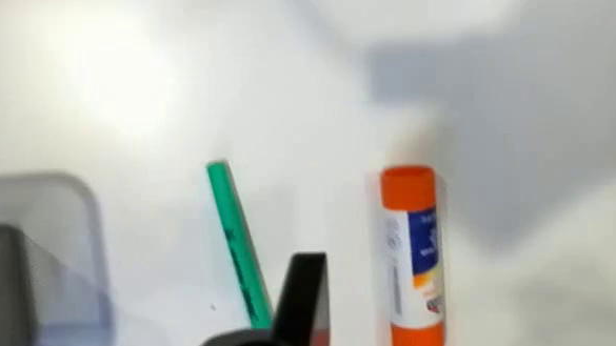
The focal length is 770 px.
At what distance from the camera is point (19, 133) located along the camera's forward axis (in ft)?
1.258

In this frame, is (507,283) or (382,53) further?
(507,283)

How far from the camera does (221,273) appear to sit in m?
0.395

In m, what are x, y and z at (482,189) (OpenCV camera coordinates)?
(0.090, 0.009, 0.389)

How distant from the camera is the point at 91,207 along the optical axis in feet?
1.279

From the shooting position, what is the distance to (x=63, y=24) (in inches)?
14.73

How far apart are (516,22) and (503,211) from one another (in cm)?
9.6

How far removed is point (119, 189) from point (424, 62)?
161 millimetres

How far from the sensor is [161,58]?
376mm

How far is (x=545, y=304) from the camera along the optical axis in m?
0.405

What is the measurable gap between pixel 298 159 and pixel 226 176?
36 mm

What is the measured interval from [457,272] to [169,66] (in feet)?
0.584

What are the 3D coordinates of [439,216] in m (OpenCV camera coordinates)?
(0.068, 0.022, 0.392)

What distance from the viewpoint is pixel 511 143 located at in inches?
15.14

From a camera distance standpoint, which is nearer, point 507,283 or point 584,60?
point 584,60

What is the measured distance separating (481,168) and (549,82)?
5.5 centimetres

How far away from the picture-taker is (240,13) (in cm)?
37.2

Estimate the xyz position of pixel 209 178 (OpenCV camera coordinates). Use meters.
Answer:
(-0.047, 0.003, 0.383)

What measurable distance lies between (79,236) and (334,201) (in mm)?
126

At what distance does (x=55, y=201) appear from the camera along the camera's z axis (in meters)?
0.390
